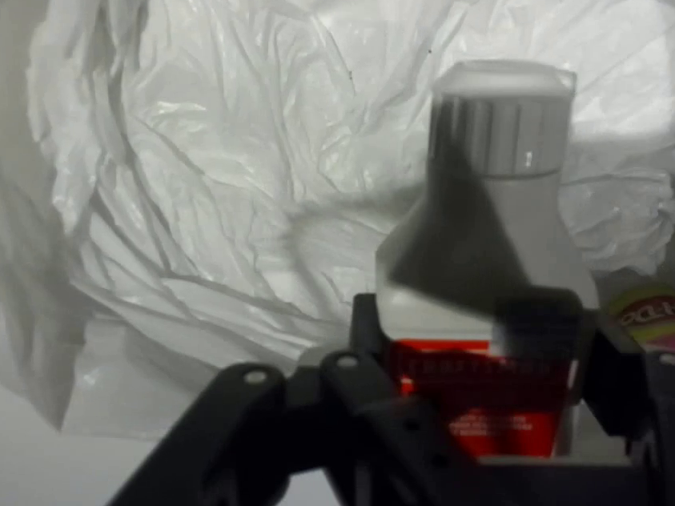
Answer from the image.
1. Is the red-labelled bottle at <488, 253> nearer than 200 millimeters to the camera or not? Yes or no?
yes
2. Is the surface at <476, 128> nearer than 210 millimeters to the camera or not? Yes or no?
yes
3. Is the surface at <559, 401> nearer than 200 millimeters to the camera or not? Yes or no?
yes
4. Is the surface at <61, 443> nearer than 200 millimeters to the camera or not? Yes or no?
no
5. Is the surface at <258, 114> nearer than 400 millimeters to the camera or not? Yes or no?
yes
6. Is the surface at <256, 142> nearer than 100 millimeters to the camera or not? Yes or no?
no
